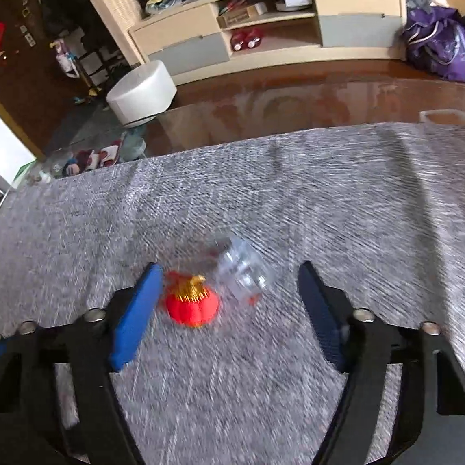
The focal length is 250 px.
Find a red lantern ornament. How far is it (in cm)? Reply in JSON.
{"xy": [192, 304], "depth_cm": 15.6}
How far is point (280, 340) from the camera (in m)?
0.149
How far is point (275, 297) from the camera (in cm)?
16.9
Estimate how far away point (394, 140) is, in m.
0.208
